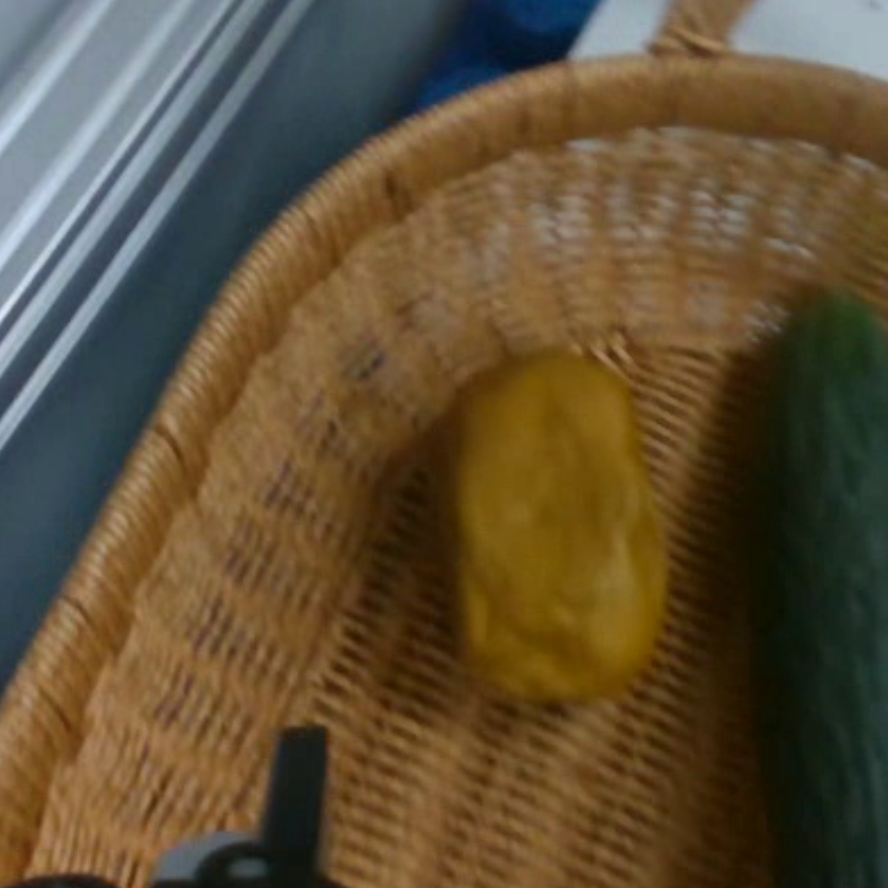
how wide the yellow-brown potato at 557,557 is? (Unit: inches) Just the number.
2.1

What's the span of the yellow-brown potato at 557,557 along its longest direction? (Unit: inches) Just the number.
3.5

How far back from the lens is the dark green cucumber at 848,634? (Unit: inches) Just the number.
13.0

